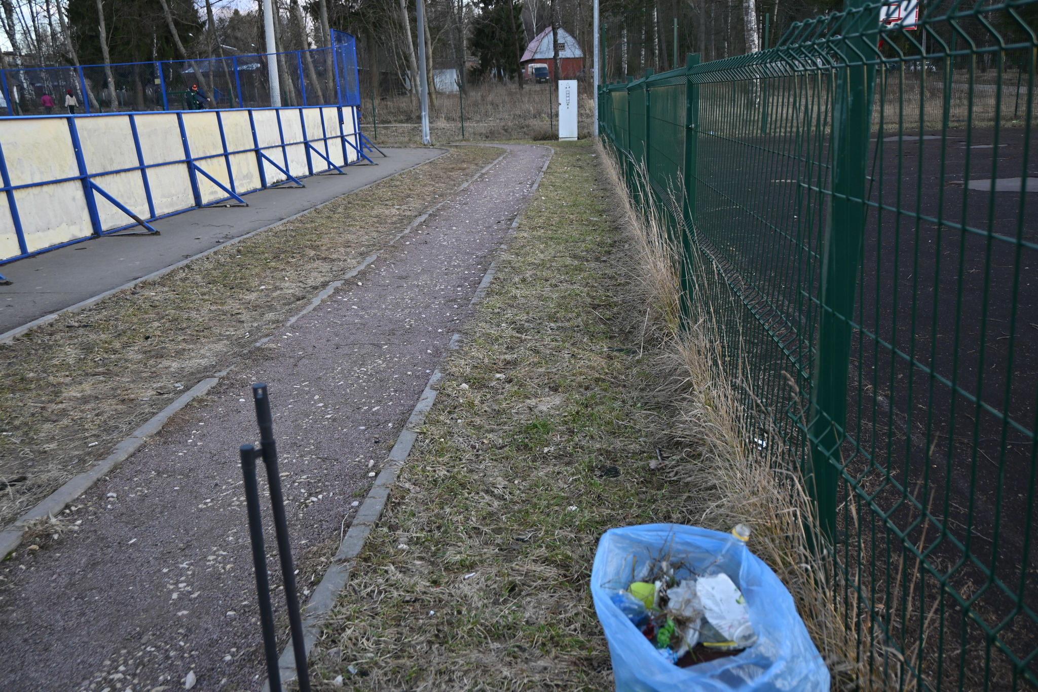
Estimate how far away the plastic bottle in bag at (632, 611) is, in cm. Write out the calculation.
Edges: (616, 591), (647, 623)
Physical span ~ 12.9 cm
Apparent span = sqrt((647 - 616)**2 + (623 - 591)**2) = 45 px
Focal length ~ 760 px
Depth = focal length * physical span / apparent span = 760 * 12.9 / 45 = 217.9 cm
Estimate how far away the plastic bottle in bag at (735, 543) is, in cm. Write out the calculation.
Edges: (746, 524), (710, 575)
Physical span ~ 19.6 cm
Apparent span = sqrt((746 - 710)**2 + (575 - 524)**2) = 62 px
Depth = focal length * physical span / apparent span = 760 * 19.6 / 62 = 240.3 cm
